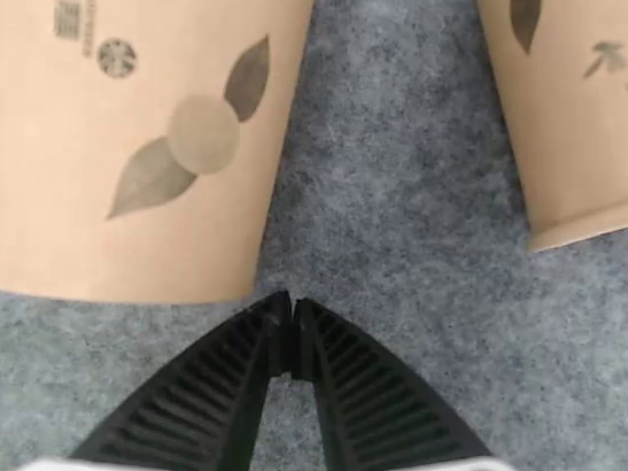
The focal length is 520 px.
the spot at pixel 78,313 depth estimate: 13 centimeters.
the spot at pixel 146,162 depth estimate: 9 centimeters.
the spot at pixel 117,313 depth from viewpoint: 14 centimeters.
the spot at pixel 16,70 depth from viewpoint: 8 centimeters.
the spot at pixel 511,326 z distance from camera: 14 centimeters.
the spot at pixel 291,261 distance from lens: 14 centimeters.
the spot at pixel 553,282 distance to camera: 14 centimeters.
